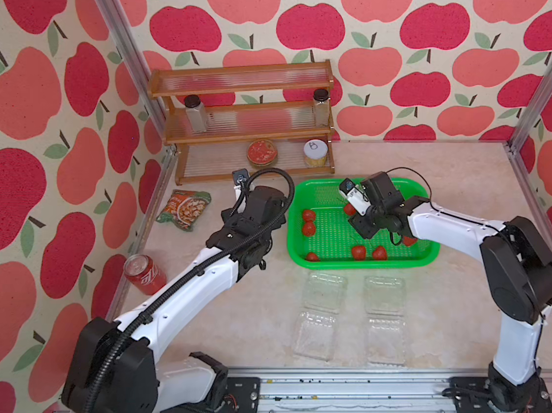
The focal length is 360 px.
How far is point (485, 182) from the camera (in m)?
1.129
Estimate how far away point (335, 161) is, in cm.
117.0
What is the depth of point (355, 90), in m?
1.124
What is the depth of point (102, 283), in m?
0.879
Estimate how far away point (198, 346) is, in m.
0.820
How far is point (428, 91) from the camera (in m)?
1.126
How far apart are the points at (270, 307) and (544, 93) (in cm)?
100.7
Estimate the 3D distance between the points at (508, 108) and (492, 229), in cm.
77.0
